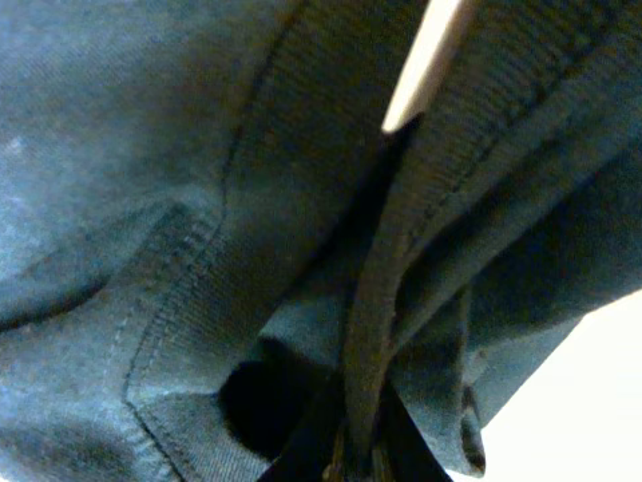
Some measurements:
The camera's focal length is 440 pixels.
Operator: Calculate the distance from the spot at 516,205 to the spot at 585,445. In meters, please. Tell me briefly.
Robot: roughly 0.115 metres
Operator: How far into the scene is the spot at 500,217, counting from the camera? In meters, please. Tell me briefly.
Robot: It's about 0.087 metres away.
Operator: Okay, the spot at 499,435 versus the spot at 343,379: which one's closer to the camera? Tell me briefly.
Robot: The spot at 343,379 is closer.
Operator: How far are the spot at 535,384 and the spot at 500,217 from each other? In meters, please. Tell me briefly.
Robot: roughly 0.083 metres
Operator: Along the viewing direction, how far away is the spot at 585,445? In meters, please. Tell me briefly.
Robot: Close to 0.148 metres.
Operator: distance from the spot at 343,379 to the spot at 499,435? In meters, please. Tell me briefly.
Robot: About 0.098 metres, straight-line.
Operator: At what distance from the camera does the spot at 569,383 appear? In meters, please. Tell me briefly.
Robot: It's about 0.139 metres away.
